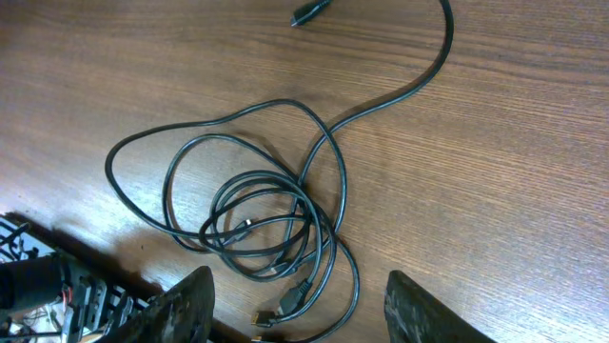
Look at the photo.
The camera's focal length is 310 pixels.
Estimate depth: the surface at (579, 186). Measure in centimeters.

23.5 centimeters

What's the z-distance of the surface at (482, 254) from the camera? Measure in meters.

0.256 meters

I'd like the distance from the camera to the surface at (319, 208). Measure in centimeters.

29.3 centimeters

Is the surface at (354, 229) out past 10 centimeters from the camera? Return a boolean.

True

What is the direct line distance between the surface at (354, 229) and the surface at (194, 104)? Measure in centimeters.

24.7 centimeters

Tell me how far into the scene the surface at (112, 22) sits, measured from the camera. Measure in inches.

17.9 inches

